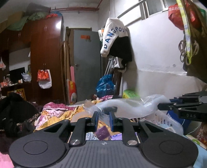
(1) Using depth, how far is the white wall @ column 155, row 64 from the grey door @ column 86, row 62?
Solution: It comes to 1.95 metres.
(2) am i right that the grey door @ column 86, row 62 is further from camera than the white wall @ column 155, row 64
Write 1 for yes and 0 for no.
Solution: 1
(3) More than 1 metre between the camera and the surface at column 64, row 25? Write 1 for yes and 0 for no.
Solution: 1
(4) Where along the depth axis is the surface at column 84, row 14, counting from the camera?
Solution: The surface at column 84, row 14 sits about 2.24 metres away.
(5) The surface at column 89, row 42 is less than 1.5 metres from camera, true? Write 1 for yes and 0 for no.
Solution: 0
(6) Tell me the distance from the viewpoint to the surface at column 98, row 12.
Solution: Its depth is about 2.31 metres.
